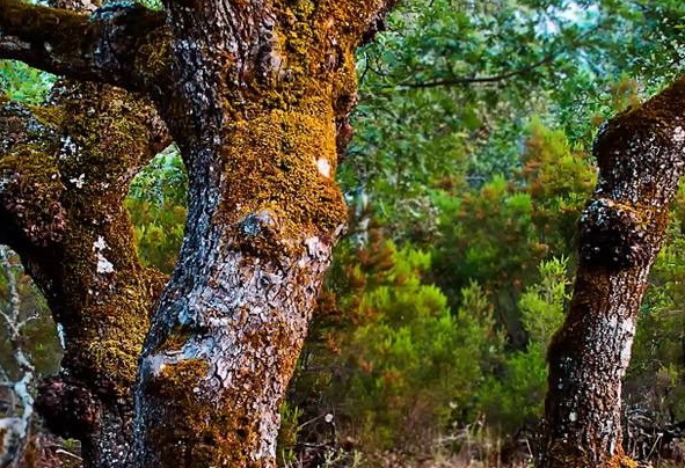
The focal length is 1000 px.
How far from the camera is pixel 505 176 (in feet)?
41.5

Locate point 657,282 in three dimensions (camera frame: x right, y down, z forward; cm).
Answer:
(225, 35, 728)

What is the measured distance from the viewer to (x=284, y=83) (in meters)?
3.50

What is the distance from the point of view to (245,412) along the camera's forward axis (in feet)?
9.97

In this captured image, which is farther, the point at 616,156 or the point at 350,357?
the point at 350,357

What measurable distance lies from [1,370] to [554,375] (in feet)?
14.4

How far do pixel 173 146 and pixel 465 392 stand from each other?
275cm

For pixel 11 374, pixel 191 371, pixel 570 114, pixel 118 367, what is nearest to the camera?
pixel 191 371

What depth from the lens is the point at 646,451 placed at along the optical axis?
7190mm

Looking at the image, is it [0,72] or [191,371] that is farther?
[0,72]

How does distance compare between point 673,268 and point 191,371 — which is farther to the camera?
point 673,268

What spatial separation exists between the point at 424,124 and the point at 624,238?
321 cm

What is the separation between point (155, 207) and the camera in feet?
23.6

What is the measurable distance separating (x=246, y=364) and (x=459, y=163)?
25.8ft

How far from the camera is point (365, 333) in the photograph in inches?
275

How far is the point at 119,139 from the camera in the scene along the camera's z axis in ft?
15.7

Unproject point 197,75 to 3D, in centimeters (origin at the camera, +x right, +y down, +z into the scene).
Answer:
(-50, -54, 344)

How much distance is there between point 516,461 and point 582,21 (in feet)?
11.0

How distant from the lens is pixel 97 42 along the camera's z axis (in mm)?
3874

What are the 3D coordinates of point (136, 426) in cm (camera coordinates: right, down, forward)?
(-63, 59, 305)

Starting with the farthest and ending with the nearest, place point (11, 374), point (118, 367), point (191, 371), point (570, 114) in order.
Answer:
1. point (11, 374)
2. point (570, 114)
3. point (118, 367)
4. point (191, 371)

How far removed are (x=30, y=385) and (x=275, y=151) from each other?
4335mm

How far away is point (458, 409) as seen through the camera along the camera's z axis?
7.66 metres
